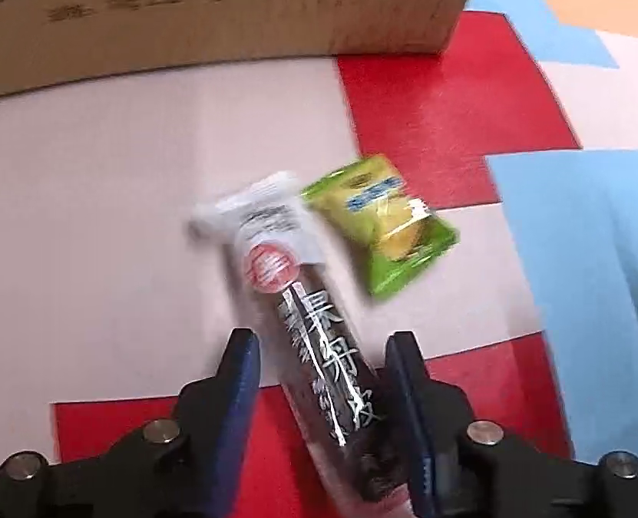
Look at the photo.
1. Point [442, 150] nearer to the lens than point [376, 251]? Reply YES or NO.
NO.
2. Depth estimate for the red round label at [271, 267], please. No need to be exact.
About 0.12m.
3. What is the distance between the camera and the small green candy packet at [381, 222]? No need to be exact.
About 0.13m.
4. Give me the depth of point [145, 257]. No need to be exact.
About 0.13m.
5. camera to point [143, 311] distance pls
No need to be exact.
About 0.13m.
